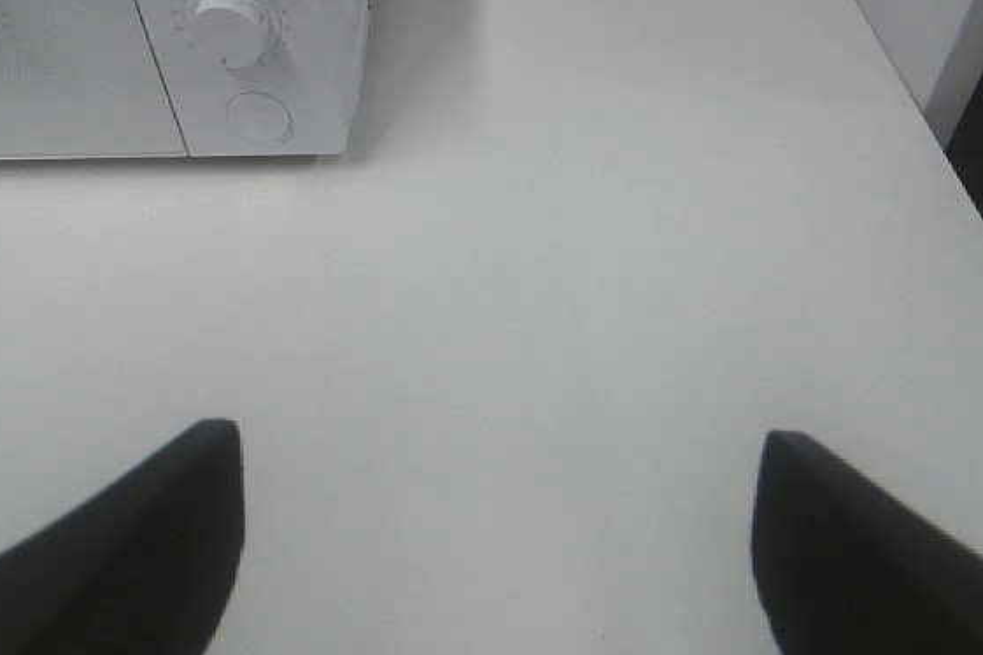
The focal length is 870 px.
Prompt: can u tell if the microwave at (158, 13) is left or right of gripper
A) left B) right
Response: A

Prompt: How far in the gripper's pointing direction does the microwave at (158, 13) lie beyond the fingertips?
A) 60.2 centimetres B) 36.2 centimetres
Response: B

